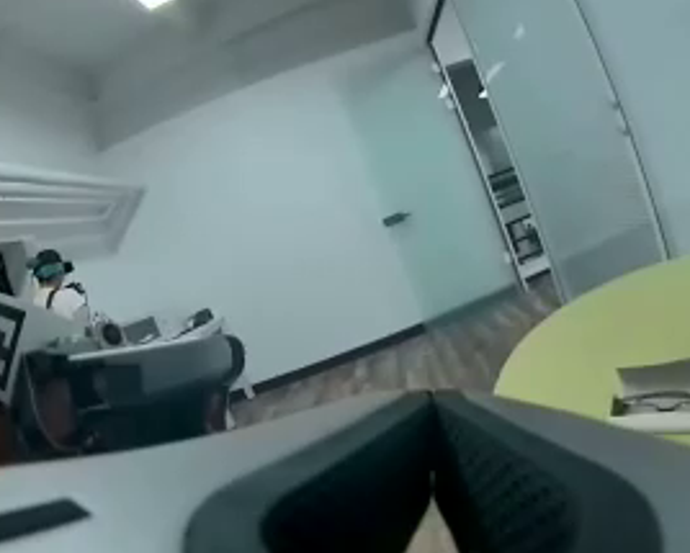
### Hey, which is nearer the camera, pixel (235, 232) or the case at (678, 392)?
the case at (678, 392)

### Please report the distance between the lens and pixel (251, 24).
approximately 309 centimetres

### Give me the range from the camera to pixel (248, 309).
approximately 344 centimetres

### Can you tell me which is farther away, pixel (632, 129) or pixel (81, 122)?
pixel (81, 122)

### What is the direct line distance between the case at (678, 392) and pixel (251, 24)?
approximately 386 centimetres

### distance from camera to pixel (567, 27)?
approximately 104 centimetres

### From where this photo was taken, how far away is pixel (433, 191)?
approximately 309 centimetres

